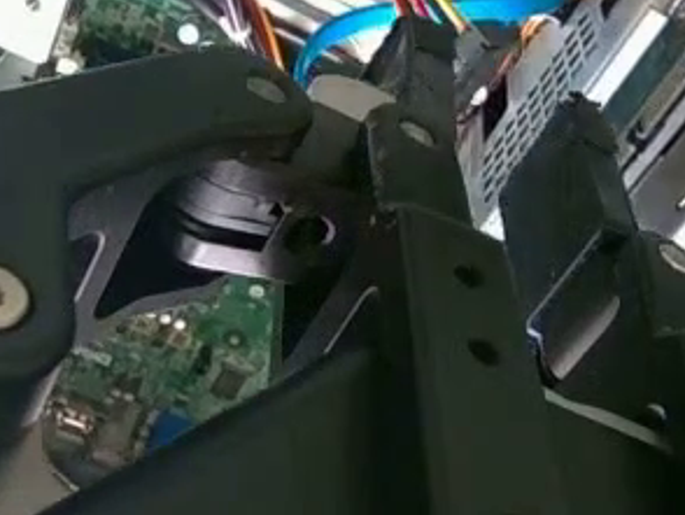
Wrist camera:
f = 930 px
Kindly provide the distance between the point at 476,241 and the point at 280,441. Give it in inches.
1.3 inches.
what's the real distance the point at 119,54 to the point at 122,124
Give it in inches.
11.2 inches.
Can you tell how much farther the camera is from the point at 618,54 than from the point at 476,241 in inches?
4.3 inches.
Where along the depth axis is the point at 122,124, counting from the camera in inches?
3.7 inches.
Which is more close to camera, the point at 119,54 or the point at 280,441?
The point at 280,441.
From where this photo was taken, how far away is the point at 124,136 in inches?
3.6 inches.
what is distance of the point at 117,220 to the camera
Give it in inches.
3.7 inches.
